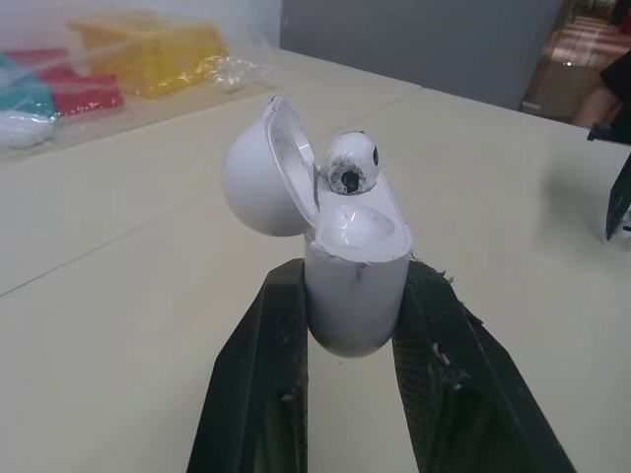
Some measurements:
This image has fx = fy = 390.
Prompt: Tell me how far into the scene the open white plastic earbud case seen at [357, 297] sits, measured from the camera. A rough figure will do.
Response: 0.07 metres

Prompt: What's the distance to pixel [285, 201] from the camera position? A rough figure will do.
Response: 0.07 metres

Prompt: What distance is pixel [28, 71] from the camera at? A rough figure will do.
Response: 0.39 metres

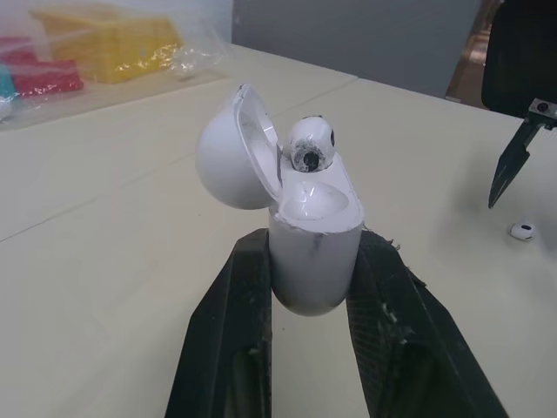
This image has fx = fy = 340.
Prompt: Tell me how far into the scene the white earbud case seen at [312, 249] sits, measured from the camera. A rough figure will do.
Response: 0.07 metres

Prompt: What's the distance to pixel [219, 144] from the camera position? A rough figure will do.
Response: 0.06 metres

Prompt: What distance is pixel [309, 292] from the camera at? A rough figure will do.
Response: 0.07 metres

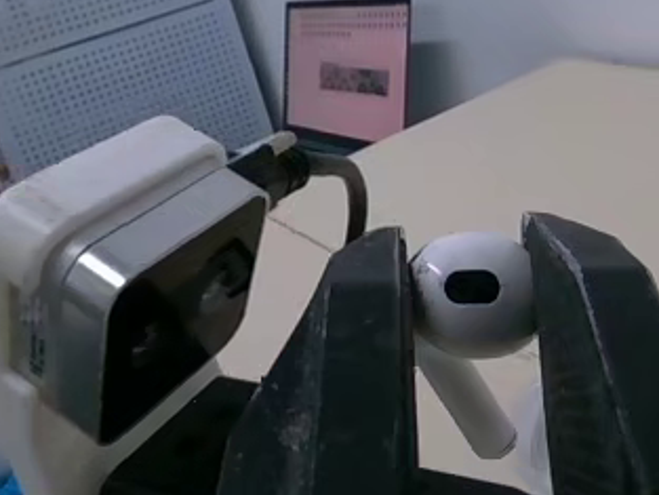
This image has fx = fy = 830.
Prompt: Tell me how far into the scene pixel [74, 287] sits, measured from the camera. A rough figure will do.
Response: 0.12 metres

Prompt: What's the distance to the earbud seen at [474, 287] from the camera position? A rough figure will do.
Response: 0.10 metres

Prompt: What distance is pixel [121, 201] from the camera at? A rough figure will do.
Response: 0.13 metres

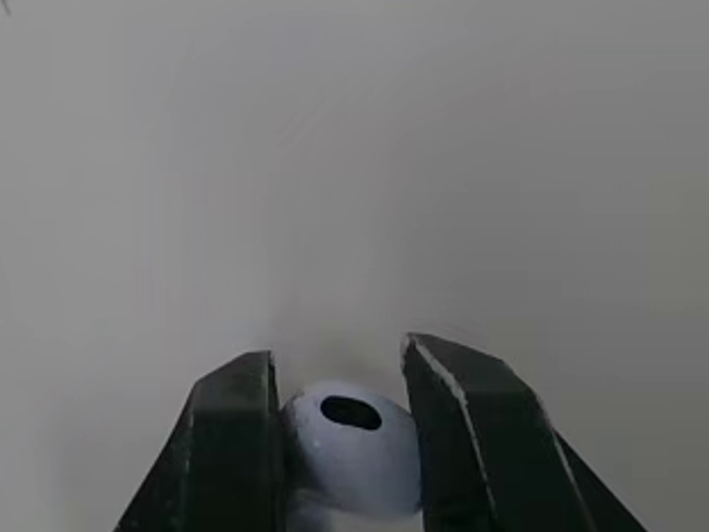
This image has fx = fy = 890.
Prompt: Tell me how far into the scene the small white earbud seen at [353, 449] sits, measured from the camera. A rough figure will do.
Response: 0.09 metres

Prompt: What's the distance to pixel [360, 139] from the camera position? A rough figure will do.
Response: 0.11 metres

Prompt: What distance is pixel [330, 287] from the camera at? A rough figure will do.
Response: 0.11 metres

